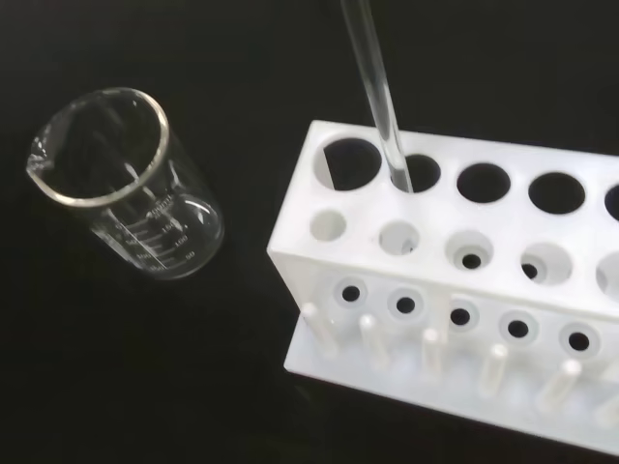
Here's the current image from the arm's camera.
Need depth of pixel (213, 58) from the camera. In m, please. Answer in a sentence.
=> By my estimate, pixel (213, 58) is 0.428 meters from the camera.
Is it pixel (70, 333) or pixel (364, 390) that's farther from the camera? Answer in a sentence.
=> Of pixel (70, 333) and pixel (364, 390), the camera is farther from pixel (70, 333).
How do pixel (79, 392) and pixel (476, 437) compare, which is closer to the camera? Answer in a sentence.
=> Of pixel (79, 392) and pixel (476, 437), the shallower in depth is pixel (476, 437).
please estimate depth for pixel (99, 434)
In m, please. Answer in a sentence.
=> From the lens, pixel (99, 434) is about 0.316 meters away.
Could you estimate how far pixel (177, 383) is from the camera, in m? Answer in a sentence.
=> By my estimate, pixel (177, 383) is 0.322 meters from the camera.
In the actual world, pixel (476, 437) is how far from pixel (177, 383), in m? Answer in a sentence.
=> The Euclidean distance from pixel (476, 437) to pixel (177, 383) measures 0.157 meters.
